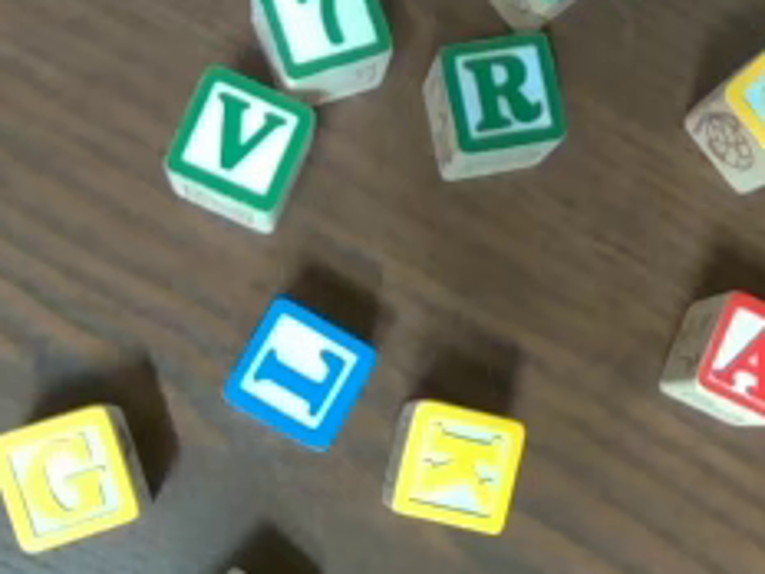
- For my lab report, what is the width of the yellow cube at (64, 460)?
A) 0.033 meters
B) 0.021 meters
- A
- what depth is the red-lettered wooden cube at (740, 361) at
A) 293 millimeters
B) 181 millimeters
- A
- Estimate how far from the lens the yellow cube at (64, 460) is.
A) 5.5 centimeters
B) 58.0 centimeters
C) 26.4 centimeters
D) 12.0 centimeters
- C
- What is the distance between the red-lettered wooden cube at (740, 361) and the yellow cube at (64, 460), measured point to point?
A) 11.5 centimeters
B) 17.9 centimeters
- B
